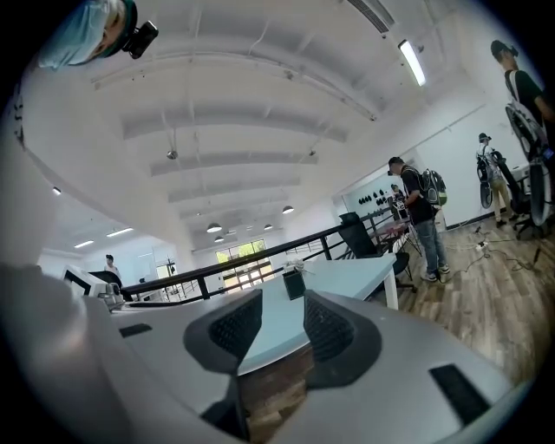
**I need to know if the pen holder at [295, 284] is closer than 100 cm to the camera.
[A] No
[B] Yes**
[B] Yes

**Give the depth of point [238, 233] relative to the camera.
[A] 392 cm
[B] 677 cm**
[B] 677 cm

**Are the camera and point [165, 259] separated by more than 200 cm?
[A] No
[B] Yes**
[B] Yes

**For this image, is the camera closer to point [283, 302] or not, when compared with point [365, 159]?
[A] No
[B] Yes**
[B] Yes

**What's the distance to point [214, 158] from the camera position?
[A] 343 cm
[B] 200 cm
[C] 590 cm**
[A] 343 cm

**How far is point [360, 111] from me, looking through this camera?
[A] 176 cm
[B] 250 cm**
[B] 250 cm

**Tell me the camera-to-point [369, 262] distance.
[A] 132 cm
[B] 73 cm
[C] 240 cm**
[B] 73 cm

